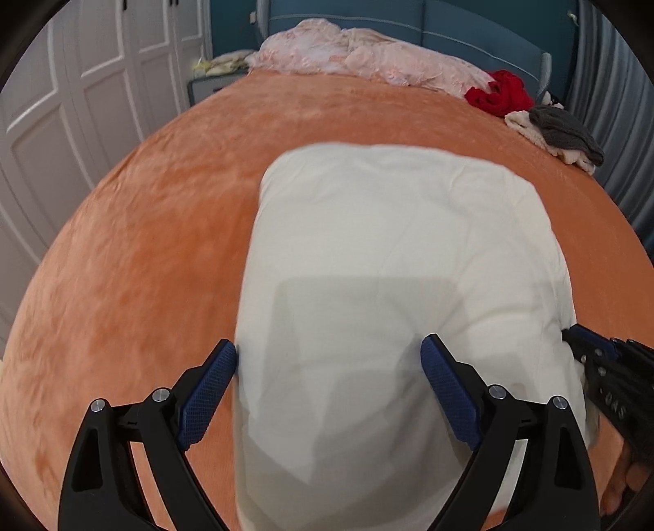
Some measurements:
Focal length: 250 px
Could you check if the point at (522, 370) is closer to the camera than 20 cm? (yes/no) yes
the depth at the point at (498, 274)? 13 cm
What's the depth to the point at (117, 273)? 19 cm
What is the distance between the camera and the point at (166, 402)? 6 cm
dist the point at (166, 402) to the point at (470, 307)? 15 cm
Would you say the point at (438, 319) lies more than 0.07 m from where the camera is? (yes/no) yes
